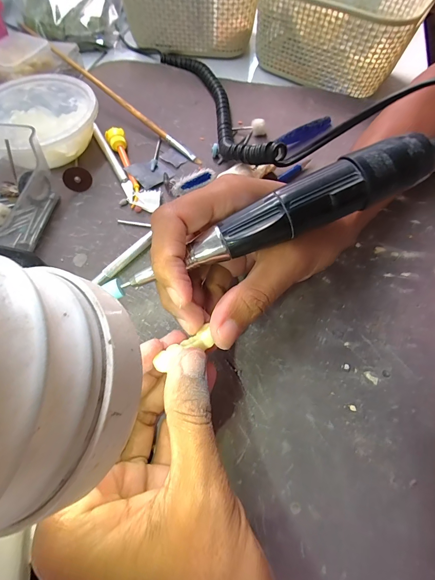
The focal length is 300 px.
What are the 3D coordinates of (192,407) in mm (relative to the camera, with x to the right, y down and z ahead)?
(-11, 47, 130)

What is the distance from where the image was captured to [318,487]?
17.3 centimetres

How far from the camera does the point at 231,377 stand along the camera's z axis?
0.194m

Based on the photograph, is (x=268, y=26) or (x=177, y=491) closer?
(x=177, y=491)

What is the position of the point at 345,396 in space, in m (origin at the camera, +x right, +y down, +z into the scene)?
(0.077, 0.063, 0.193)

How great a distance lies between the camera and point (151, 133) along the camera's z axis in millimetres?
287

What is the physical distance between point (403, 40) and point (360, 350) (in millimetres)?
292

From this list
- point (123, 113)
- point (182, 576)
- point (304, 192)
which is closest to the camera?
point (182, 576)

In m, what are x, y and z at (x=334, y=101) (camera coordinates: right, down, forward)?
(0.128, -0.210, 0.317)

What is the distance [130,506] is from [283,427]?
0.317 ft

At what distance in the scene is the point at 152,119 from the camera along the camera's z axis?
0.989 ft

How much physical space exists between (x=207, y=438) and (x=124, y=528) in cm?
3.9

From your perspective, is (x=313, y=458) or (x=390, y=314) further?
(x=390, y=314)

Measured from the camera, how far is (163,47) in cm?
35.0

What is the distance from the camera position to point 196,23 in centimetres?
31.8

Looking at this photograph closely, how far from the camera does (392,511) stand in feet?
0.561

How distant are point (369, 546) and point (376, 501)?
0.064ft

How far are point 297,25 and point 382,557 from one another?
1.373ft

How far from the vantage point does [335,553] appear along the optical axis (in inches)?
6.41

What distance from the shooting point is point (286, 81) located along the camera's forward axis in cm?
34.1

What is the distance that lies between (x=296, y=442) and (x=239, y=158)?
19.2 cm

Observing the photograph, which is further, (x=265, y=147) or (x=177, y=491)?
(x=265, y=147)

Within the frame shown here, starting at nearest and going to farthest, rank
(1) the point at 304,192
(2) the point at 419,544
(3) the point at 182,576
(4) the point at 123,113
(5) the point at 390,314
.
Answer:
(3) the point at 182,576, (1) the point at 304,192, (2) the point at 419,544, (5) the point at 390,314, (4) the point at 123,113
